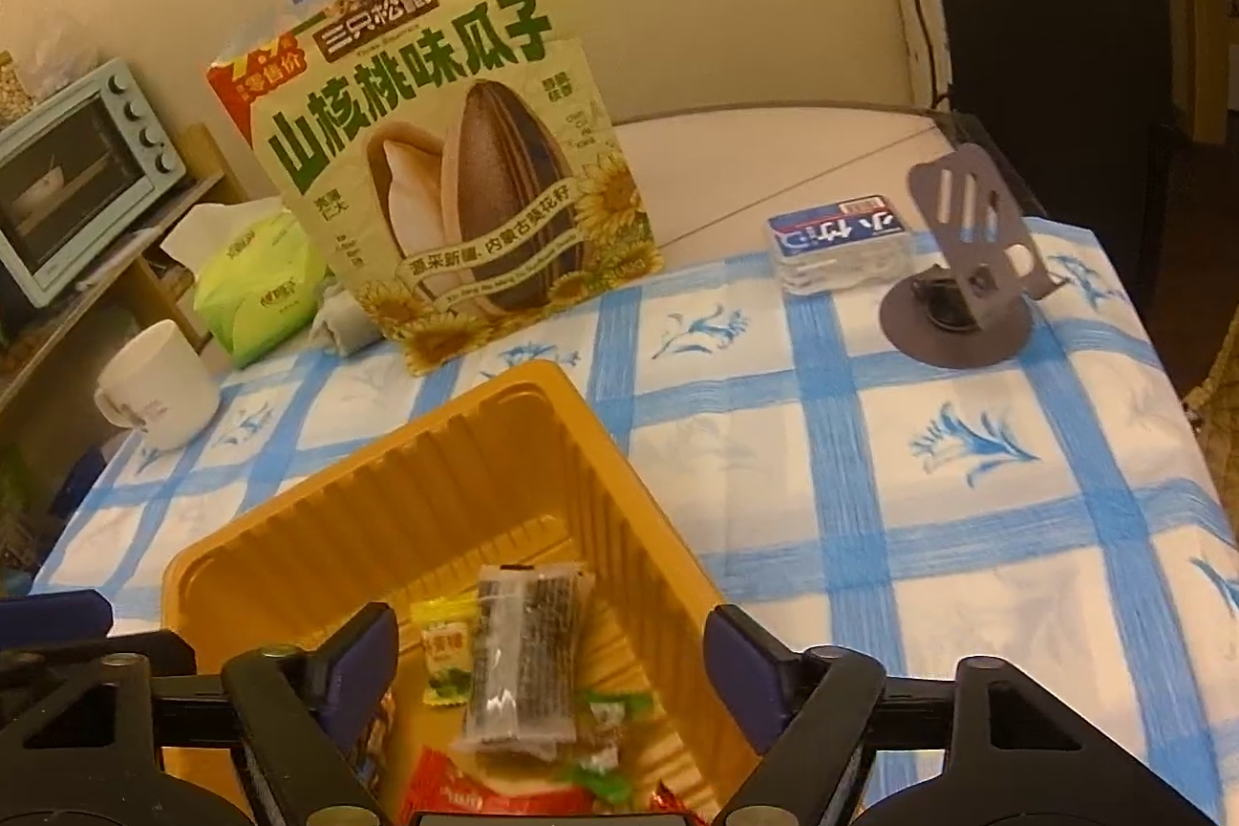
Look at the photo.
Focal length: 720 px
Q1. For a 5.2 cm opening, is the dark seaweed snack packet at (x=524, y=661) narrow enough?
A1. yep

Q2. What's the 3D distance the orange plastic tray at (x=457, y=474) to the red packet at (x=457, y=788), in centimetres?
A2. It comes to 14.7 cm.

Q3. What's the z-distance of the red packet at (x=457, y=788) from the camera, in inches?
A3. About 9.0 in from the camera.

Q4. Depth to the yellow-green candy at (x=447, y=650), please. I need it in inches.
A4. I'd estimate 11.3 in.

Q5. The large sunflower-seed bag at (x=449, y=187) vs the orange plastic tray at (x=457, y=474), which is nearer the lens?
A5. The orange plastic tray is the nearer one.

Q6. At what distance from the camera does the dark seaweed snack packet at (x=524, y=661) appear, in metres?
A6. Approximately 0.264 m.

